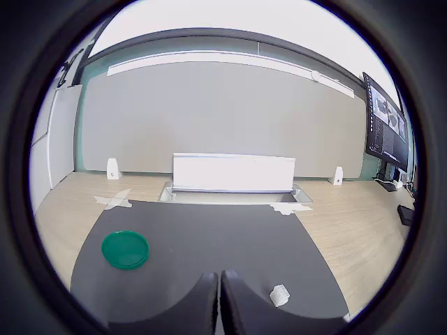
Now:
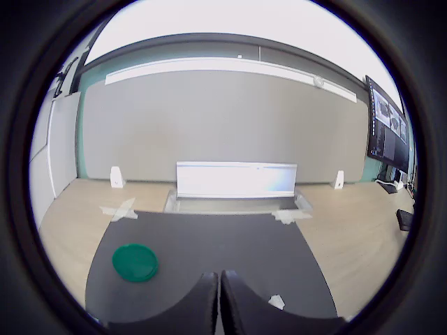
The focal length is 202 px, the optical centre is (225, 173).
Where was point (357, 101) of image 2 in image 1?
[355, 97]
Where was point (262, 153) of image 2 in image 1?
[260, 146]
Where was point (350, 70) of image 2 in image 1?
[348, 68]
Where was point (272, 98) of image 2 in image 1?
[270, 90]
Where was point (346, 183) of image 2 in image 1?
[344, 179]
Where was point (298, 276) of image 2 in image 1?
[302, 267]
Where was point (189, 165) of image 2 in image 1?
[185, 155]
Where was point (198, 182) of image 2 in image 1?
[195, 174]
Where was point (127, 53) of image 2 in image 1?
[130, 47]
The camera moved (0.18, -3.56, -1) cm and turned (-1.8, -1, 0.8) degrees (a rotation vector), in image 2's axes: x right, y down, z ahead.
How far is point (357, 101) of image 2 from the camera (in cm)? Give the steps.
In image 1: (355, 97)
Lens distortion: too large to triangulate
Estimated depth ≈ 44.8 cm
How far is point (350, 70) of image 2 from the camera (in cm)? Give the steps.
In image 1: (348, 68)
Lens distortion: too large to triangulate
Estimated depth ≈ 40.8 cm
